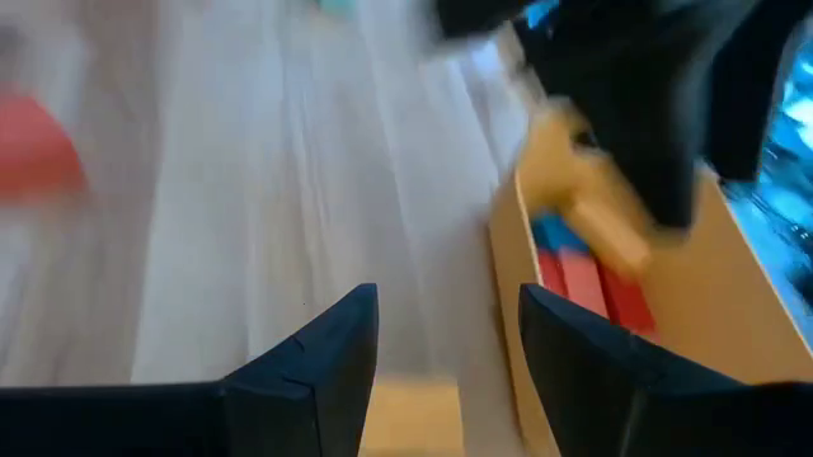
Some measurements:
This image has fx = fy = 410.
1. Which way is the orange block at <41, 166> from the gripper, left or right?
Horizontally, the orange block at <41, 166> is offset from the gripper to the left.
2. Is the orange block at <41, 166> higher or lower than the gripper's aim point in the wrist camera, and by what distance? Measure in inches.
Looking through the wrist camera, the vertical separation between the gripper's forward line and the orange block at <41, 166> is 0.8 inches up.
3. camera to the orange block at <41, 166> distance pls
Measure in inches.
From where the picture was taken, the orange block at <41, 166> is about 7.0 inches away.
